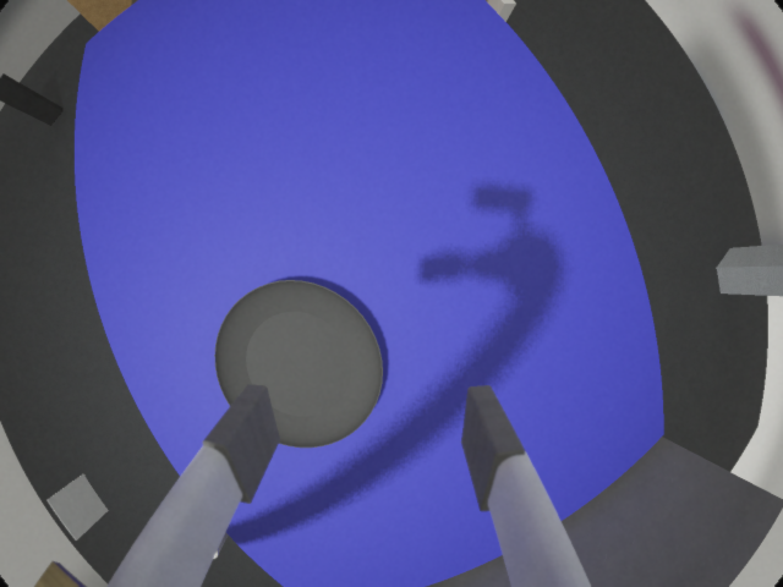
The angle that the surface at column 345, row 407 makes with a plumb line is 70 degrees.
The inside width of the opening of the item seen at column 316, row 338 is 198 mm.
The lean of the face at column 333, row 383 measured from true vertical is 90 degrees.
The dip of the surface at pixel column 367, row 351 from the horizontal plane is 26 degrees.
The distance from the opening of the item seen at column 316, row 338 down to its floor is 17 mm.
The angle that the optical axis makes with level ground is 85 degrees.
